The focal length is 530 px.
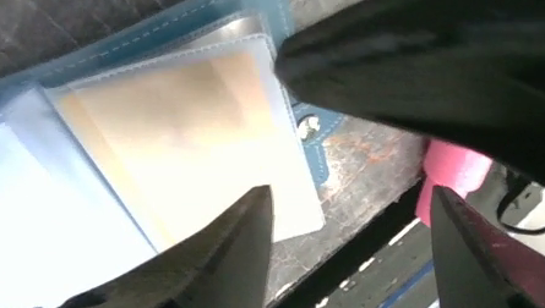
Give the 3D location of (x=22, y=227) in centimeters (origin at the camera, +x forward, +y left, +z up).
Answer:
(18.1, 7.7, -2.3)

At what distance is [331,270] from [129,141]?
169 mm

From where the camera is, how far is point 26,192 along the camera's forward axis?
0.173 metres

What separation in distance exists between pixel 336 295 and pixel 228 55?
0.204 m

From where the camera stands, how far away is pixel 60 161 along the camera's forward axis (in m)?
0.169

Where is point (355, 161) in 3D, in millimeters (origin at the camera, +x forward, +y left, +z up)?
(249, -40, -4)

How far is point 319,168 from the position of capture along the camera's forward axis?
233 mm

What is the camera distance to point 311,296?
0.996ft

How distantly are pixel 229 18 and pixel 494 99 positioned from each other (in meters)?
0.120

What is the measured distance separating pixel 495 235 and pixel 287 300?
20.6cm

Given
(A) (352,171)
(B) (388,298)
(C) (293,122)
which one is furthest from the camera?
(B) (388,298)

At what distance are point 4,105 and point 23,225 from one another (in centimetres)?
4.5

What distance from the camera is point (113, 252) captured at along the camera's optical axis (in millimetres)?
202

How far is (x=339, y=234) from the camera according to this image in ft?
0.914

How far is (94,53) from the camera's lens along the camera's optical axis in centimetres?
15.7

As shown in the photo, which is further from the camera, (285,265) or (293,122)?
(285,265)

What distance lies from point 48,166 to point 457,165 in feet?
0.581

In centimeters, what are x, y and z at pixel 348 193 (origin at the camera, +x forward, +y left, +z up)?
(26.1, -3.8, -2.0)

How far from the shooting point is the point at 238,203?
13.0cm

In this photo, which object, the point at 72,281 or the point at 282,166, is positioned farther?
the point at 72,281

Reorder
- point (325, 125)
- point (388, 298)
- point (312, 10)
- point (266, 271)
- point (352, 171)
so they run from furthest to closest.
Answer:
point (388, 298) > point (352, 171) > point (325, 125) > point (312, 10) > point (266, 271)

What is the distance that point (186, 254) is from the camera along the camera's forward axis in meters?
0.097

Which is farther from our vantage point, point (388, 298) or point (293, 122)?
point (388, 298)
